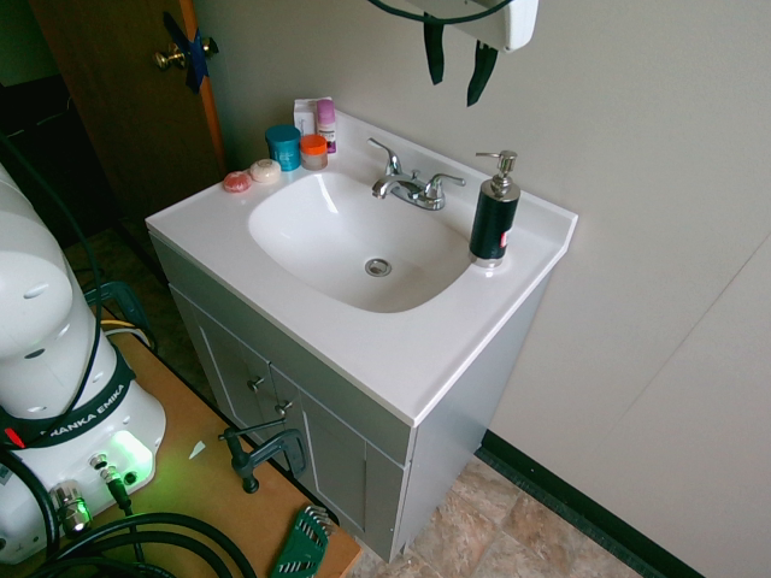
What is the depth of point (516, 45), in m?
0.528
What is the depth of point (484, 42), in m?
0.565
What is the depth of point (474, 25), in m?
0.557
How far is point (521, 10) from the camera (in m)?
0.501
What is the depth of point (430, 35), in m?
0.635
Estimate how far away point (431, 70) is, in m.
0.669
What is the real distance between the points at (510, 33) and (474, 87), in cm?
10.4
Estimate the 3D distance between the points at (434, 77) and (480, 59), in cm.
10.7
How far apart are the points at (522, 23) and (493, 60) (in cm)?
7.7
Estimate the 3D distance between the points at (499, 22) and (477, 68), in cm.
7.3
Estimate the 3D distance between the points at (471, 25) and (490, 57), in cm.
4.3
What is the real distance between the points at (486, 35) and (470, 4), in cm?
3.9
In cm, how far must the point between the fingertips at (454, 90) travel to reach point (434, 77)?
3.8
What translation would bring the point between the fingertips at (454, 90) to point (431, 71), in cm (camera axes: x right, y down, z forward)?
-3.2, -2.8, 0.3
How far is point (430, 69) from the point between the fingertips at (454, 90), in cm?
4.6
